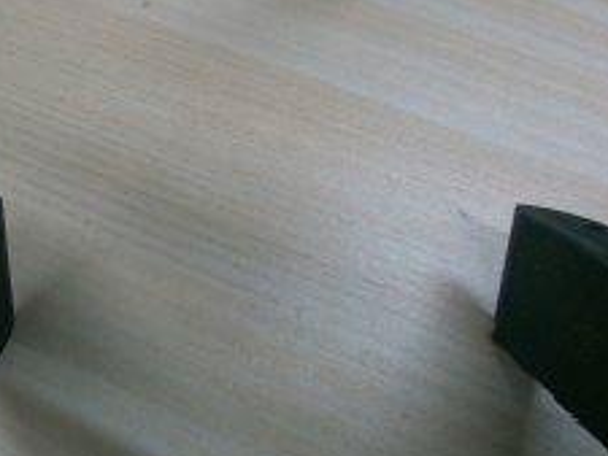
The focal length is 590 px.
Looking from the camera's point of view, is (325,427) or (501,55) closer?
(325,427)

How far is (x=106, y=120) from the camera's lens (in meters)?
0.159

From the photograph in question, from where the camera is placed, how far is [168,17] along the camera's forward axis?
180 millimetres

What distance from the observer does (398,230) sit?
15.7cm

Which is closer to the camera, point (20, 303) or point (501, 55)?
point (20, 303)

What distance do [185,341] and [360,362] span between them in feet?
0.133

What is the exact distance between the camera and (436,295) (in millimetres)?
151

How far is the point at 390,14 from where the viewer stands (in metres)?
0.193

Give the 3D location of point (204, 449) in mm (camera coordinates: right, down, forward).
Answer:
(-22, 47, 127)

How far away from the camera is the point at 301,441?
0.429 feet

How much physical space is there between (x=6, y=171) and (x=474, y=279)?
0.406 ft

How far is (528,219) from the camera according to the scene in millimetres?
106

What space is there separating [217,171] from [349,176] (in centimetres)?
3.6

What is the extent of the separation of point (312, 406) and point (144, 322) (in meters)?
0.042

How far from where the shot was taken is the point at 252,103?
0.169 meters

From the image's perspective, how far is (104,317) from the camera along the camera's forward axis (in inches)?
5.30

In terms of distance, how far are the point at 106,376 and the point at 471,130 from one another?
0.119 m

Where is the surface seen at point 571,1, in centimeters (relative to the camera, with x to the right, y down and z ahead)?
(8.7, -7.5, 20.7)

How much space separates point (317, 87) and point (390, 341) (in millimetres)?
76

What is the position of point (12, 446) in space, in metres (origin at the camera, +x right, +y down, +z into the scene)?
(-0.062, 0.047, 0.119)
